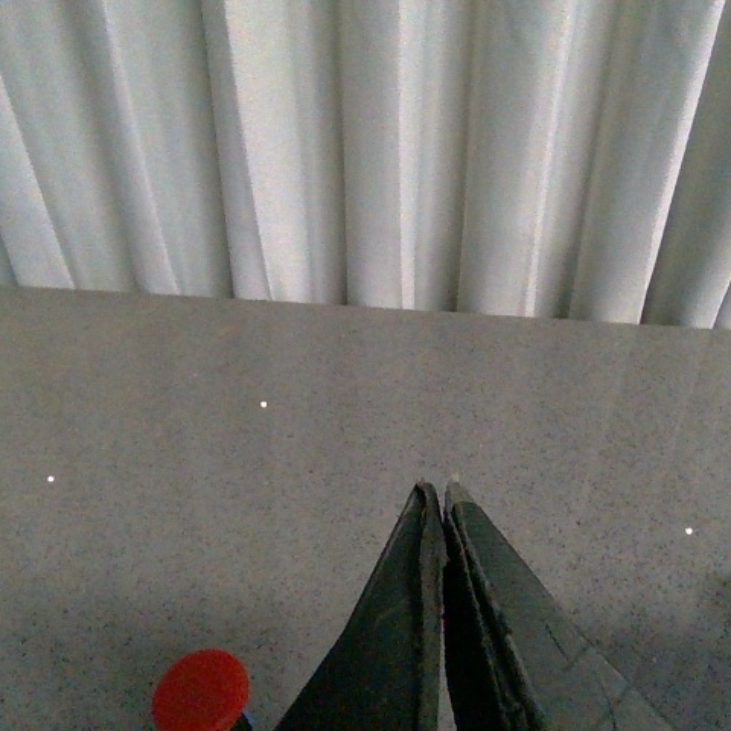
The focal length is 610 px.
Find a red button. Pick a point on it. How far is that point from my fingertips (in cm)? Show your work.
Where the fingertips would meet: at (435, 502), depth ≈ 10.2 cm
Red button: at (200, 690), depth ≈ 22.8 cm
Forward = object depth − fingertip depth = 22.8 − 10.2 = 12.6 cm
Right of the fingertips ≈ -7.8 cm
Down from the fingertips ≈ 9.8 cm
Distance = √(forward² + right² + down²) = √(12.6² + (-7.8)² + 9.8²) = 17.8 cm
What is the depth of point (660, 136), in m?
0.553
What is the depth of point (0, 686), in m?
0.320
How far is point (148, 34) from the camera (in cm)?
55.7
